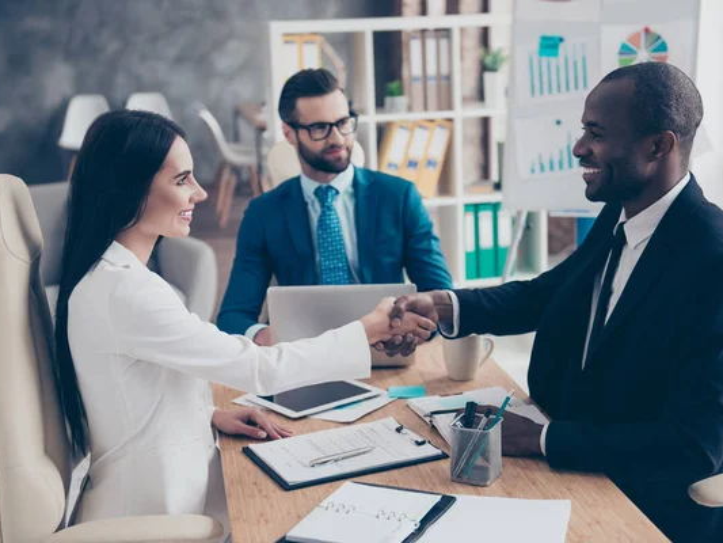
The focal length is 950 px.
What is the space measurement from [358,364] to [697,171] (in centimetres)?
224

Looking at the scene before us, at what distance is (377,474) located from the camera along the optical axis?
157 centimetres

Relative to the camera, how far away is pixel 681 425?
152 cm

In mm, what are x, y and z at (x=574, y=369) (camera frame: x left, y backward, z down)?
(-402, -1790, 185)

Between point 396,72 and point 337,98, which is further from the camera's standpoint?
point 396,72

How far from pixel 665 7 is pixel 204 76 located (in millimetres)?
5598

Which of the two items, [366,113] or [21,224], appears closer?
[21,224]

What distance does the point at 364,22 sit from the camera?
14.8 feet

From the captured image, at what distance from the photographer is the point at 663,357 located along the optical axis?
64.1 inches

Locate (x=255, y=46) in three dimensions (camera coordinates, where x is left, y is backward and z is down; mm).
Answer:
(908, -8181, -1928)

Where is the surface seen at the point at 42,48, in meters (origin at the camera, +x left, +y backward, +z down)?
(2.64, -7.91, -1.85)

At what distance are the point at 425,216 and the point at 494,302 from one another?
0.73 meters

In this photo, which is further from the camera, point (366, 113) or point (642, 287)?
point (366, 113)

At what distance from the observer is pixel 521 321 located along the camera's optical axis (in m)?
2.19

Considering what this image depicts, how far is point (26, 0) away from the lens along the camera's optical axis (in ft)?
25.6

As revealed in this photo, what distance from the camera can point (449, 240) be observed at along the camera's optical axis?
16.4 ft

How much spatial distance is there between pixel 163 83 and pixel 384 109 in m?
3.82

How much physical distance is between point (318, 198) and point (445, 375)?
2.98ft

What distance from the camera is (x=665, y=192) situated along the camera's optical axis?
71.0 inches

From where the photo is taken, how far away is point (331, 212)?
9.19ft

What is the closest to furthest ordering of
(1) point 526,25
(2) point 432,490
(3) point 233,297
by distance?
(2) point 432,490 < (3) point 233,297 < (1) point 526,25

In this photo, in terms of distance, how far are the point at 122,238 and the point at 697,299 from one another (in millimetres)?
1015

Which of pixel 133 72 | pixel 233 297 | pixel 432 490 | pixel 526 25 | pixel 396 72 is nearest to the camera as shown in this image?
pixel 432 490
